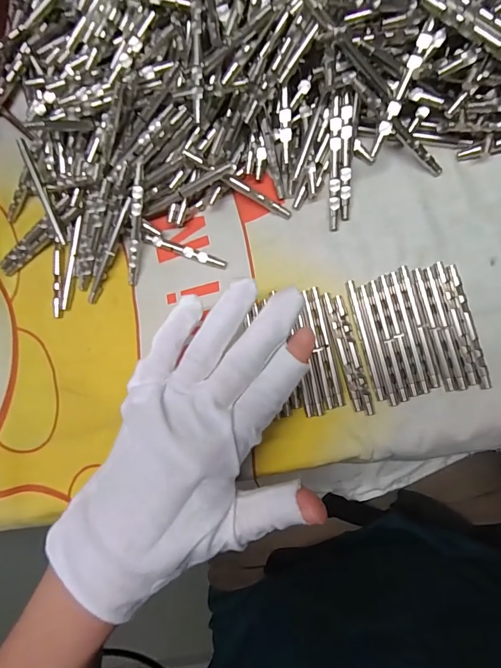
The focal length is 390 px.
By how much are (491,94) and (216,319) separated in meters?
0.18

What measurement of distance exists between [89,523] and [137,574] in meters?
0.03

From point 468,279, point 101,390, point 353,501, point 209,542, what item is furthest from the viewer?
point 353,501

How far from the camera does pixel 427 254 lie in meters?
0.22

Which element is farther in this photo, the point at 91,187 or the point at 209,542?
the point at 91,187

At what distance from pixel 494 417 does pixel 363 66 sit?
0.20 metres

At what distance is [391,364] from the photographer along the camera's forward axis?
21.4 cm

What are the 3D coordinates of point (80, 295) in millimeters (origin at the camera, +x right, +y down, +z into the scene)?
(-109, -25, 247)

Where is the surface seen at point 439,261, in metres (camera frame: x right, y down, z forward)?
(0.104, -0.040, 0.212)

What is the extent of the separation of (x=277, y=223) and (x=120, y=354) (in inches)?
4.94

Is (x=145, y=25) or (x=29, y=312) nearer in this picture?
(x=145, y=25)

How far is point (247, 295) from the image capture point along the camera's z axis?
192 mm

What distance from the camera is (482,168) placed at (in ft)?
0.69

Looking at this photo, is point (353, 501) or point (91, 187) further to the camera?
point (353, 501)

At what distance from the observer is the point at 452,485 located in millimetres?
357

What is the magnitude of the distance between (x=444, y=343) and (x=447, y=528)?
0.21 meters

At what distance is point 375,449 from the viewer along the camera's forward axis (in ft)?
0.71

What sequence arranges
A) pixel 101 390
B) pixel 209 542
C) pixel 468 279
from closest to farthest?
pixel 209 542
pixel 468 279
pixel 101 390

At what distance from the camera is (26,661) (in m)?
0.20

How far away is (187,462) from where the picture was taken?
0.588 feet

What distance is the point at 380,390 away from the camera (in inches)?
8.45

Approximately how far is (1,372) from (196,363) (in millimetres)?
141

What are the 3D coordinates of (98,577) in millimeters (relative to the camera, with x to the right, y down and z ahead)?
(-72, 115, 183)
